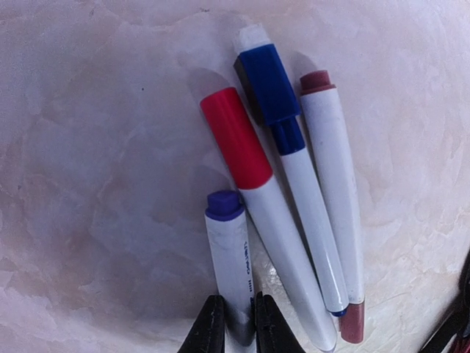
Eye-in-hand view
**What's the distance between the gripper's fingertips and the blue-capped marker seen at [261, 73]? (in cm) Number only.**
8.4

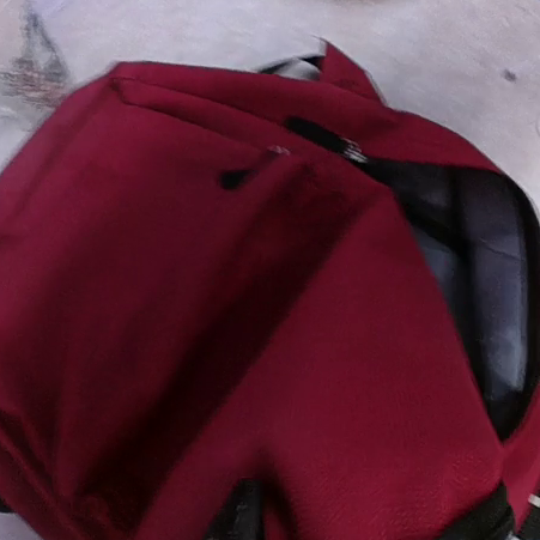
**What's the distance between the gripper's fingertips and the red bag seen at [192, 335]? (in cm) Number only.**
14.0

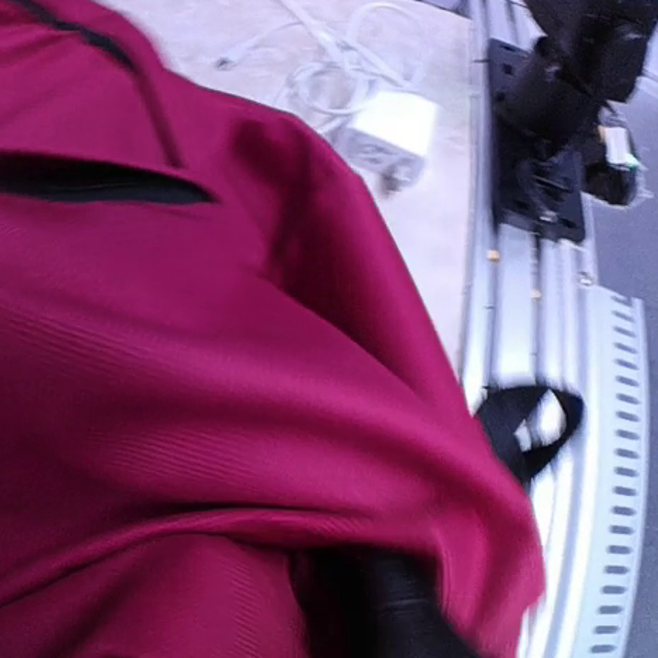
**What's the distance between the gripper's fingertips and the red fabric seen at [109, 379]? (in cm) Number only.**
5.5

